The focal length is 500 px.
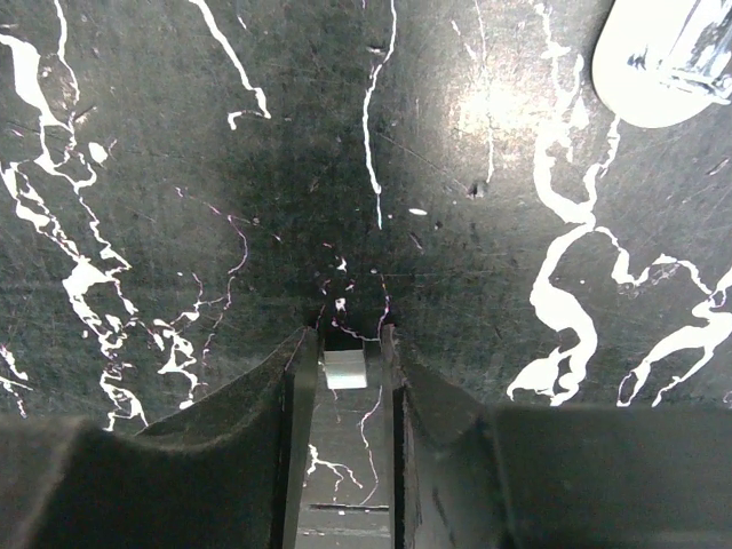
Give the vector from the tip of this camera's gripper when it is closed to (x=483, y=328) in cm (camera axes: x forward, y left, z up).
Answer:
(0.0, -4.1, 0.3)

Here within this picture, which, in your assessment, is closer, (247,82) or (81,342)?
(247,82)

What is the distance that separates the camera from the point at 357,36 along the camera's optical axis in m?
0.105

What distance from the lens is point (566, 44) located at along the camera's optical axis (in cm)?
10.5

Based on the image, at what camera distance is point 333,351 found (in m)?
0.153

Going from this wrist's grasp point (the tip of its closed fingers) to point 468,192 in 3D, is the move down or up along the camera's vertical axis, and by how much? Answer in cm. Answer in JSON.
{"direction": "up", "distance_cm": 4.0}

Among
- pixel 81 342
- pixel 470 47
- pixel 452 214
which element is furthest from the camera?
pixel 81 342

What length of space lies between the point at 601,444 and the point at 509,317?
0.117m

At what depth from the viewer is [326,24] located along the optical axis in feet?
0.341

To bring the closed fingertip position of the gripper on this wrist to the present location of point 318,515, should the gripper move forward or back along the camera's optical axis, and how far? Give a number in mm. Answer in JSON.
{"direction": "forward", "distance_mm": 60}

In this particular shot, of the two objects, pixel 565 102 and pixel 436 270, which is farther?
pixel 436 270

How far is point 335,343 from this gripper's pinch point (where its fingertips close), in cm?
0.6

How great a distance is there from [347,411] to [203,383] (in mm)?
49

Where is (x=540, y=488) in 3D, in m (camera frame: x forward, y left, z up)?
(0.030, -0.011, -0.013)

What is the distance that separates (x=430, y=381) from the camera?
0.098 m

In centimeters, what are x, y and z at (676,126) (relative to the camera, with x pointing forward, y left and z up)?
(11.4, -7.3, 3.5)

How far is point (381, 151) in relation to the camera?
0.119 metres

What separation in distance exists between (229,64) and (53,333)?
0.103 metres

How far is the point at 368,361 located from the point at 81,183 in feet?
0.308

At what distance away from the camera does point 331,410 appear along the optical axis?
17.0 centimetres

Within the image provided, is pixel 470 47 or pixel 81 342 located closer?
pixel 470 47

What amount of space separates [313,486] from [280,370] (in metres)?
0.110

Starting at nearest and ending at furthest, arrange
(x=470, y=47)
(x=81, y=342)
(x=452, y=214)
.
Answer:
1. (x=470, y=47)
2. (x=452, y=214)
3. (x=81, y=342)

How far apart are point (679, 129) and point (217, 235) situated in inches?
4.60

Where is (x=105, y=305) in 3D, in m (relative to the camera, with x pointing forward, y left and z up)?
(0.147, 0.077, -0.009)

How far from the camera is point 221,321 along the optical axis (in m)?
0.149

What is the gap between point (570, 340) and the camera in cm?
15.1
